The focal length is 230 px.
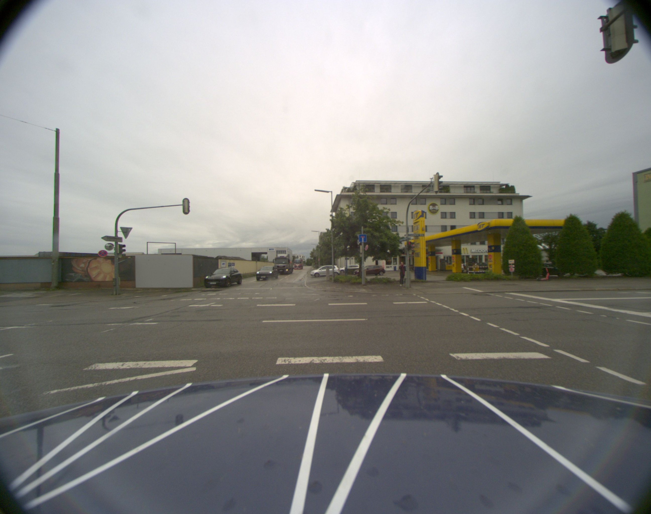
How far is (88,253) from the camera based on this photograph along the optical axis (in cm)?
3998

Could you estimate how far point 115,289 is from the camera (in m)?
16.5

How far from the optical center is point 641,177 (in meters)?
45.2

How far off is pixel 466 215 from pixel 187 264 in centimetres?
4902

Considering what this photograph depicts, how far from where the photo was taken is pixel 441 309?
8.84 metres

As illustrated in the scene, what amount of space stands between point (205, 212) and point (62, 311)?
8479mm

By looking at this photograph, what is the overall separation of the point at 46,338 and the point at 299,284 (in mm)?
16994

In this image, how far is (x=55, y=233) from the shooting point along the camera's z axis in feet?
52.3

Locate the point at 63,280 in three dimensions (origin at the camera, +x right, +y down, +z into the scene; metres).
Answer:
(-18.65, 1.47, 16.22)

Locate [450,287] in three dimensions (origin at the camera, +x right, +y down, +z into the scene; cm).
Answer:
(862, 192, 1588)

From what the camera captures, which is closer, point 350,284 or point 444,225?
point 350,284

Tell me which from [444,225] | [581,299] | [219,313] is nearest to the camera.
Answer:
[219,313]

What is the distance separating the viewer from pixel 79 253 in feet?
127

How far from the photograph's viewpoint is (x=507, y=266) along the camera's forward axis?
19770 millimetres

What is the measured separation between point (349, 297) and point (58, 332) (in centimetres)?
1106

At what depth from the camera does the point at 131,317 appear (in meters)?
8.33

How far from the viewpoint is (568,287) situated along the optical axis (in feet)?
49.2

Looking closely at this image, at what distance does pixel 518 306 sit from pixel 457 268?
81.5 ft

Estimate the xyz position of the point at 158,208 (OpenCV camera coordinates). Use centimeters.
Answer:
(-1061, -322, 1442)

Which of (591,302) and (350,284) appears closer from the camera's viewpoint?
(591,302)

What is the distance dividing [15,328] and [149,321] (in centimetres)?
371

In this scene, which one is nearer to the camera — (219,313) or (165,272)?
(219,313)

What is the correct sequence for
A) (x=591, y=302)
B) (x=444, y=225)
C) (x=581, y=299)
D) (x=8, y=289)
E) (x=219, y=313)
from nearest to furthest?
(x=219, y=313) → (x=591, y=302) → (x=581, y=299) → (x=8, y=289) → (x=444, y=225)
